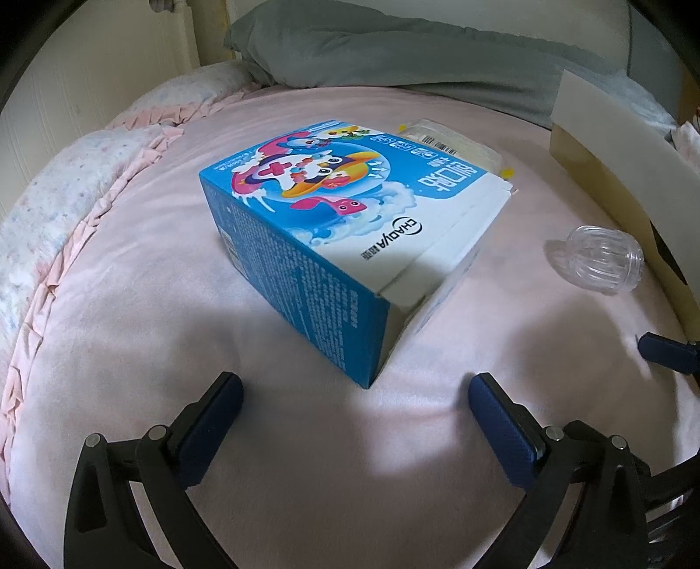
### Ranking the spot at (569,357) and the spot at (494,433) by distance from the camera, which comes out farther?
spot at (569,357)

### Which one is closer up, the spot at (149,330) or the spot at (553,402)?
spot at (553,402)

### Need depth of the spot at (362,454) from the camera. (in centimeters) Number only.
9

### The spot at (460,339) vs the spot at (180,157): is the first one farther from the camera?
No.

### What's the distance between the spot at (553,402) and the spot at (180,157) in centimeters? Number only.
43

